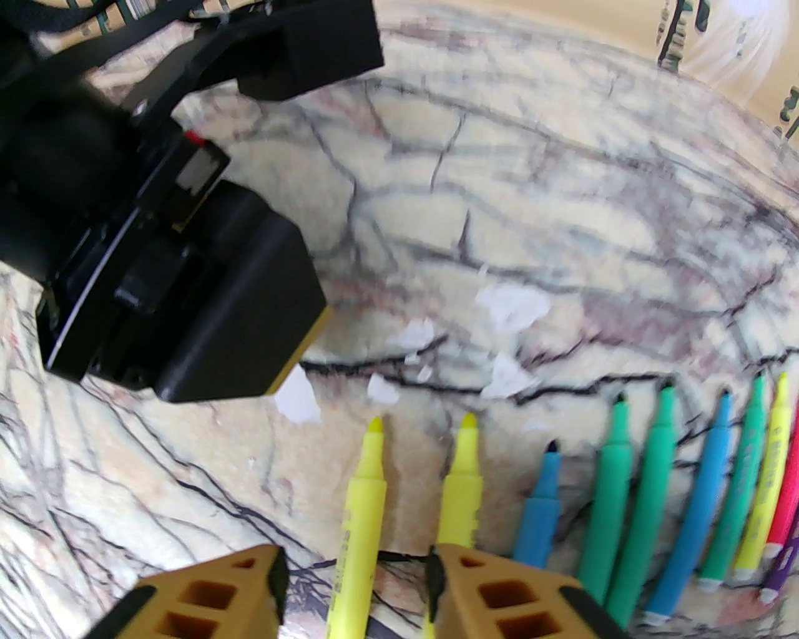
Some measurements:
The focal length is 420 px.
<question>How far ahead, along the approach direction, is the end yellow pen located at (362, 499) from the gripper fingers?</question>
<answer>46 mm</answer>
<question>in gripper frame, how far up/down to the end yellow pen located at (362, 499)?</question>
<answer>Down 45 mm</answer>
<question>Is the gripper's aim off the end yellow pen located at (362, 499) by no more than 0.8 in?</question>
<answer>No</answer>
